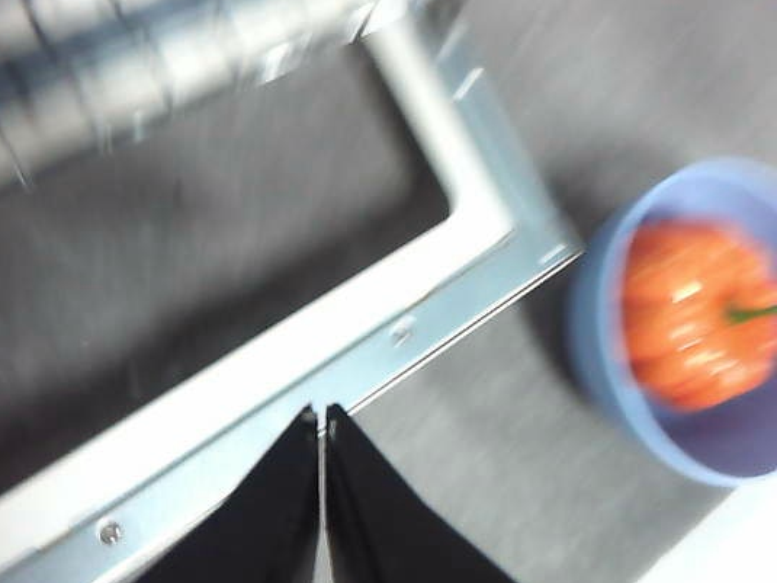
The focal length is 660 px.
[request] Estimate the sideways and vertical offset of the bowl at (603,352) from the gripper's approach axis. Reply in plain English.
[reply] The alignment correction needed for the bowl at (603,352) in the gripper frame is 4.4 in right and 2.2 in down.
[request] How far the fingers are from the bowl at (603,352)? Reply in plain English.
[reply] The separation between the fingertips and the bowl at (603,352) measures 7.3 in.
